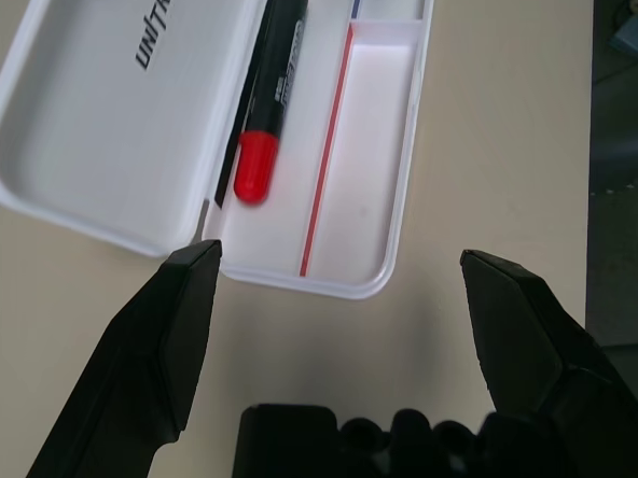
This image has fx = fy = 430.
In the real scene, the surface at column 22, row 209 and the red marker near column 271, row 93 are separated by 11.9 cm, point to point.
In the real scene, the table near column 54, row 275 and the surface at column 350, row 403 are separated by 16.2 cm, point to point.
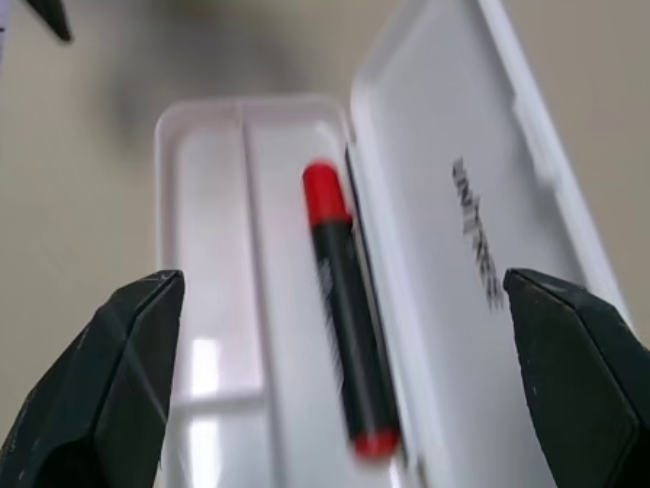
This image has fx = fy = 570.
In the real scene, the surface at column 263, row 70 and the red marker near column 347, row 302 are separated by 13.4 cm, point to point.
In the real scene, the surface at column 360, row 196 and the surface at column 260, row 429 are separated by 10.2 cm, point to point.
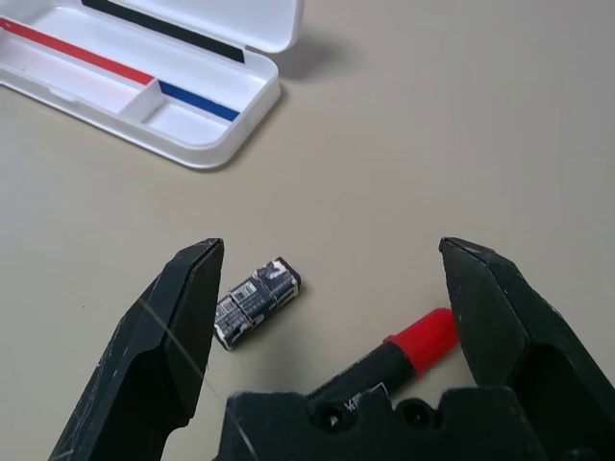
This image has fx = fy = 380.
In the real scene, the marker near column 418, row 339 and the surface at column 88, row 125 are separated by 21.3 cm, point to point.
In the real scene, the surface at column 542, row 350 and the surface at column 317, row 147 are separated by 16.9 cm, point to point.
